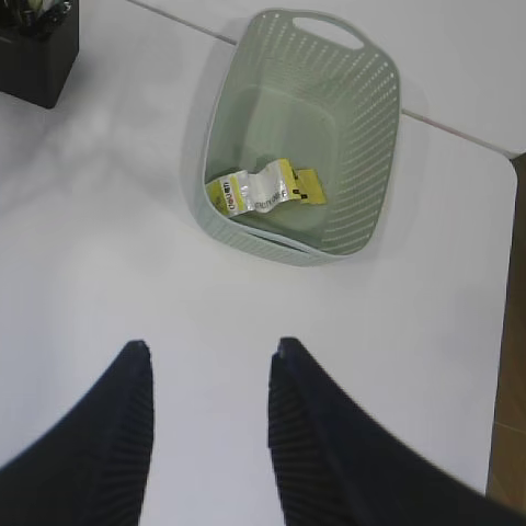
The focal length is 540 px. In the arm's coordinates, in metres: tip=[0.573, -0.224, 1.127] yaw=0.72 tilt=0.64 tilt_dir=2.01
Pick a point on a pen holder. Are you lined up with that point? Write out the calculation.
Pen holder: at (23, 65)
Where the gripper would land if lowered vertically: (120, 346)
Error right in the picture ≈ -0.081 m
Error up in the picture ≈ 0.223 m
Picture right, in the arm's axes = (cos(yaw), sin(yaw)) = (cos(0.72), sin(0.72)) = (0.752, 0.659)
Picture up, in the arm's axes = (-sin(yaw), cos(yaw)) = (-0.659, 0.752)
Move = error right × picture right + error up × picture up = -0.081 × (0.752, 0.659) + 0.223 × (-0.659, 0.752) = (-0.208, 0.114) m
Goal = tip + move = (0.573, -0.224) + (-0.208, 0.114) = (0.365, -0.110) m
Length of the move = √((-0.208)² + 0.114²) = 0.237 m
Lined up (within 0.02 m)? 0.237 ≥ 0.02, so no
